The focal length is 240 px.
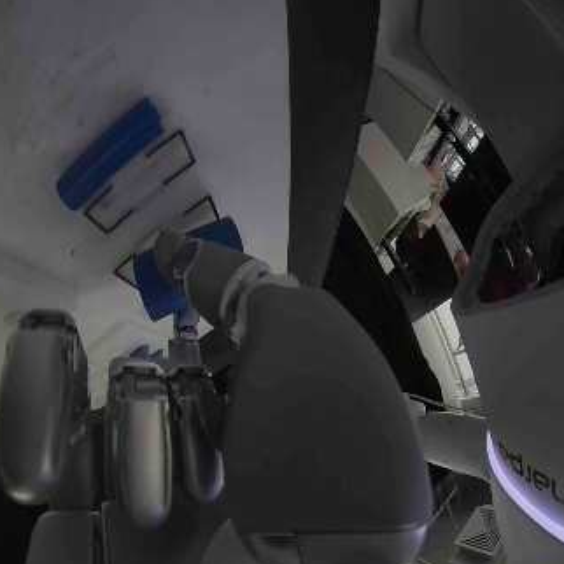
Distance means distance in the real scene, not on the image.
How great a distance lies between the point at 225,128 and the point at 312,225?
0.164 meters

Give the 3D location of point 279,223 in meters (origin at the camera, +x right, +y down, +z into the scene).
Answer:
(-0.002, -0.043, 0.217)

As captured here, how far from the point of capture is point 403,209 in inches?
52.01

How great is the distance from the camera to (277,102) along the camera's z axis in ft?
0.402

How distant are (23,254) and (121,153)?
7.1 cm

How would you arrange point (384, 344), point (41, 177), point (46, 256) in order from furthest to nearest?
point (384, 344) → point (46, 256) → point (41, 177)

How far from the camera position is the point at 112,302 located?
145 mm

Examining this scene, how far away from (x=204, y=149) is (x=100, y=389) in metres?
0.288

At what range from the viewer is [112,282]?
0.434 feet

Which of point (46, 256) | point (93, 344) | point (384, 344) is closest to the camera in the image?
point (46, 256)

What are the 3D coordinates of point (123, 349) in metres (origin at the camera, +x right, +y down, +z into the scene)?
(-0.160, 0.052, 0.197)

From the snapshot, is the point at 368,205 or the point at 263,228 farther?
the point at 368,205

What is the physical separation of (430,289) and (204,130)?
1596mm

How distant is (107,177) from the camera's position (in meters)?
0.078

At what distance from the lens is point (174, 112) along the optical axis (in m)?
0.091

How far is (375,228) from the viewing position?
1457 mm

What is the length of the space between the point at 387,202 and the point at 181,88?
145.2 cm

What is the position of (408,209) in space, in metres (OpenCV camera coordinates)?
(0.771, -0.364, 1.347)

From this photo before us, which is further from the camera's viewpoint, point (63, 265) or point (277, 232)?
point (277, 232)

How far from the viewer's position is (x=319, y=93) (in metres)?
0.136

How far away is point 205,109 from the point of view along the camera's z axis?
3.94 inches

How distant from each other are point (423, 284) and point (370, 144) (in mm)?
754

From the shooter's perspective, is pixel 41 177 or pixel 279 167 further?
pixel 279 167
